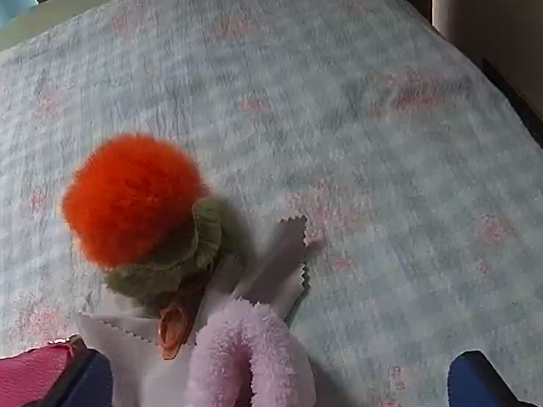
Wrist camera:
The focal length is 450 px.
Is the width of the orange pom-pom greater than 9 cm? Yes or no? No
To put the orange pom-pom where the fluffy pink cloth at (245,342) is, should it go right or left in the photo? right
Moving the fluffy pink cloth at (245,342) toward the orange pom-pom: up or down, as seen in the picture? up
